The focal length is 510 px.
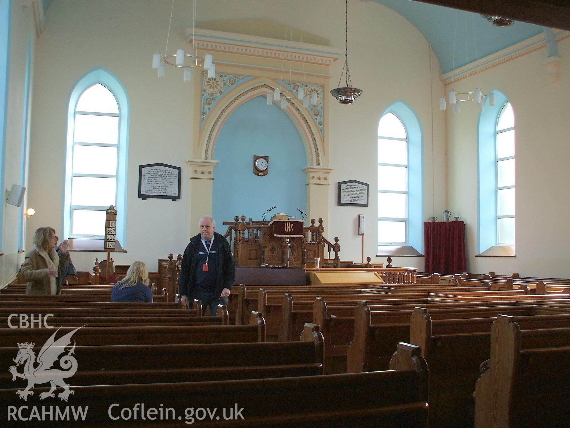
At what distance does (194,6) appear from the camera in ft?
34.8

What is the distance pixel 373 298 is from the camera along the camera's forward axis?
186 inches

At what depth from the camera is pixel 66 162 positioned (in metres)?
10.1

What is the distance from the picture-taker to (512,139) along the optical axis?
1124 centimetres

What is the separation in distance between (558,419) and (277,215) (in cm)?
764

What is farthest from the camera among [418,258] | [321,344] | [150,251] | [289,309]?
[418,258]

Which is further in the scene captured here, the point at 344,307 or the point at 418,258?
the point at 418,258

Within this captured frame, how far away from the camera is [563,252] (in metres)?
9.55

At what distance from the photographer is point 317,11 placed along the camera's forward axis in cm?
1162

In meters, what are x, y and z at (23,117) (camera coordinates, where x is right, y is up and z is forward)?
(-3.91, 1.44, 7.58)

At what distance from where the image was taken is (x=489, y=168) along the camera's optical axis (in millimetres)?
11633

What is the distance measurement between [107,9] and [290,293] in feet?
25.6

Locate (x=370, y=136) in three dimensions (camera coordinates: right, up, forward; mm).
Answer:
(2009, 1814, 11906)

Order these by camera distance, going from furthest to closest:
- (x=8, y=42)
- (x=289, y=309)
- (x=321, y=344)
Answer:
(x=8, y=42)
(x=289, y=309)
(x=321, y=344)

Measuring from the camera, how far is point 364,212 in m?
11.6

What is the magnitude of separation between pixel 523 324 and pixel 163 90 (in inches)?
348

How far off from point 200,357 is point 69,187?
369 inches

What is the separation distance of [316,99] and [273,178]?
1995 millimetres

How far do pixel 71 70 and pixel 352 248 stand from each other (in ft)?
22.5

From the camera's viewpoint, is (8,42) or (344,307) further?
(8,42)

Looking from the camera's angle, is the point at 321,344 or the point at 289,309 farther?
the point at 289,309

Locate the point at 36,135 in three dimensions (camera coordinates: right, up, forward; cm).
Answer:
(-471, 148, 961)

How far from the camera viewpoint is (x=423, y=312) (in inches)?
106
